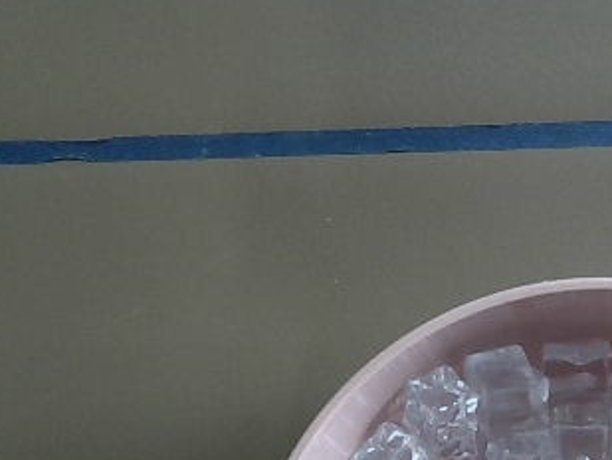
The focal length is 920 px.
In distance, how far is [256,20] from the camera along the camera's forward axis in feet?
1.258

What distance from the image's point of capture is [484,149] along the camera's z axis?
35.5 cm

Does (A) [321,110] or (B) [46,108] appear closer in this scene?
(A) [321,110]

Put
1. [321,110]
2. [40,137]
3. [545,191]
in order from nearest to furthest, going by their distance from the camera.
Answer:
1. [545,191]
2. [321,110]
3. [40,137]

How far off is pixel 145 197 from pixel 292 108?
0.228 feet

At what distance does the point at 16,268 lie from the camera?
0.393m

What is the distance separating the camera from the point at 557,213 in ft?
1.134

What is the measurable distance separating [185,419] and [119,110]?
12.8cm

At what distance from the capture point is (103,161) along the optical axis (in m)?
0.390

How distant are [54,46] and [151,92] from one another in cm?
4.6

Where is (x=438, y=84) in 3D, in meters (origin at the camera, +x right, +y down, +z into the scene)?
(0.052, -0.057, 0.363)

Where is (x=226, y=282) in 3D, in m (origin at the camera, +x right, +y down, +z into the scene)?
(-0.031, 0.021, 0.372)

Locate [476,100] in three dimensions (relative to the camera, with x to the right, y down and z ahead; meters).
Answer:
(0.067, -0.051, 0.359)

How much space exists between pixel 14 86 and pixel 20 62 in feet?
0.033

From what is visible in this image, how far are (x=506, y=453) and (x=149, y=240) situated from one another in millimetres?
171

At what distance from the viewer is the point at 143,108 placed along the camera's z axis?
38.9 centimetres

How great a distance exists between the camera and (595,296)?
252mm

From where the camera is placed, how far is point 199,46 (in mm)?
387

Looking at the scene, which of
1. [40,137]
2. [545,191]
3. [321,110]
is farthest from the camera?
[40,137]

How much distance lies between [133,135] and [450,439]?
0.605ft

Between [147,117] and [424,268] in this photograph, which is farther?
[147,117]

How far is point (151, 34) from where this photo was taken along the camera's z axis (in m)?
0.393

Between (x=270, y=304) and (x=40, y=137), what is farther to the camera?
(x=40, y=137)
